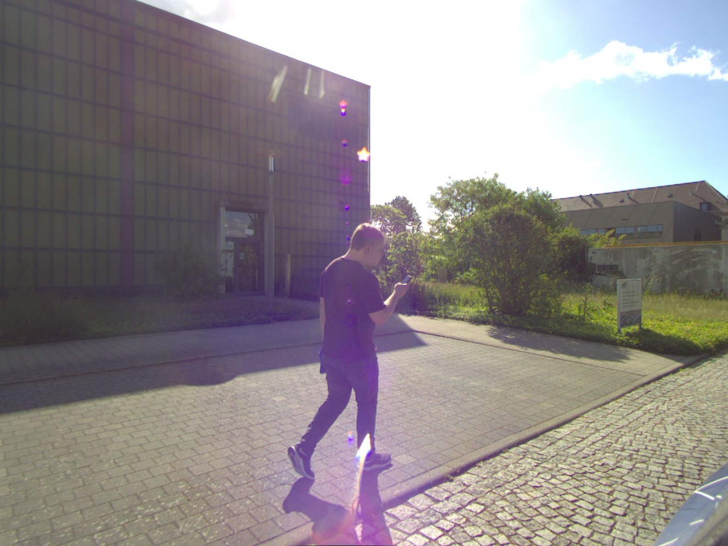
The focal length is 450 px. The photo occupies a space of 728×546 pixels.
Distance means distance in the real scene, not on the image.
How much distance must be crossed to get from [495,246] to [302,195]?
1097cm

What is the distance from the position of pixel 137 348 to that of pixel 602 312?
444 inches

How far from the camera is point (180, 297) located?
13.6 meters

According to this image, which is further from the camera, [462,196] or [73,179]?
[462,196]

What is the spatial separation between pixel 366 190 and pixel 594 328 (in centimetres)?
1463

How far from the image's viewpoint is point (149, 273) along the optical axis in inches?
621

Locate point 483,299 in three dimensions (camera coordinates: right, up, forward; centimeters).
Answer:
(385, -82, 1482)

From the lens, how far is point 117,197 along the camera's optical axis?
15.1 meters

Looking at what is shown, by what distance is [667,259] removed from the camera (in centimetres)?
2146

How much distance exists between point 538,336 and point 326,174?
45.9 ft

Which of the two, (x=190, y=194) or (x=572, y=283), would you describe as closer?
(x=190, y=194)

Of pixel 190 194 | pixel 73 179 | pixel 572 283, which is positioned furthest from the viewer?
pixel 572 283

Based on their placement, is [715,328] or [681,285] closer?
[715,328]

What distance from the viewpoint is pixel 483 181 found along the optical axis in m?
27.3

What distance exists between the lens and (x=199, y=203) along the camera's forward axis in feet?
55.6

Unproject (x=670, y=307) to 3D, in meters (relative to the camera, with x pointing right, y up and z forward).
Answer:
(9.71, -1.06, 14.77)

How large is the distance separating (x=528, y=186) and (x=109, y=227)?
2231 cm

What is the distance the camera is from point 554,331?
10139mm

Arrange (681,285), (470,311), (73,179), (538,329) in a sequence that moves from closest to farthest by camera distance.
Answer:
(538,329) < (470,311) < (73,179) < (681,285)

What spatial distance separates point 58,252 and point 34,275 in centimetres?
95

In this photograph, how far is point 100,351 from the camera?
276 inches

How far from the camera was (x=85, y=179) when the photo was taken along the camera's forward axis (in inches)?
568

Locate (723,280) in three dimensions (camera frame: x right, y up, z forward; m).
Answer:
(15.32, -0.31, 19.97)
